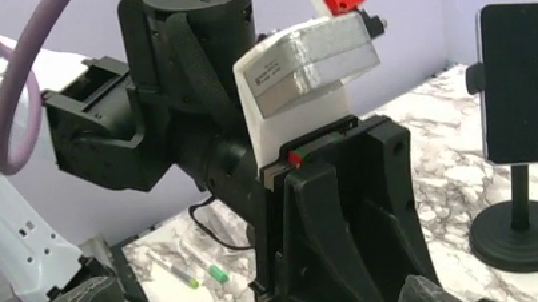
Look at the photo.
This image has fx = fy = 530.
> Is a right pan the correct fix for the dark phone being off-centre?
Yes
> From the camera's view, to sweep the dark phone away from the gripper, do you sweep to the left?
No
